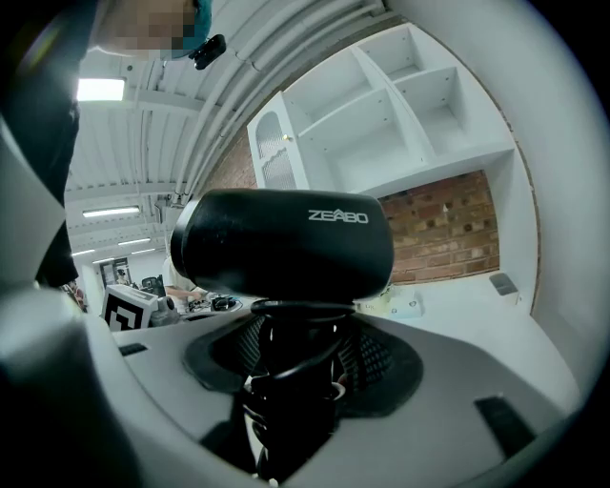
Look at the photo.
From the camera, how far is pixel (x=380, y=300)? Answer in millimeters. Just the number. 561
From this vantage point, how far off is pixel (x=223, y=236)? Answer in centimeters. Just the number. 6.6
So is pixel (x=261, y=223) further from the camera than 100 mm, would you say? no
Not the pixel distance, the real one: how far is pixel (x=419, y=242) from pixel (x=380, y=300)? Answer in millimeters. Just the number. 333
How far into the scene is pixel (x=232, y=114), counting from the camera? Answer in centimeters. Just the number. 111.1
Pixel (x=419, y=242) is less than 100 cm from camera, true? yes
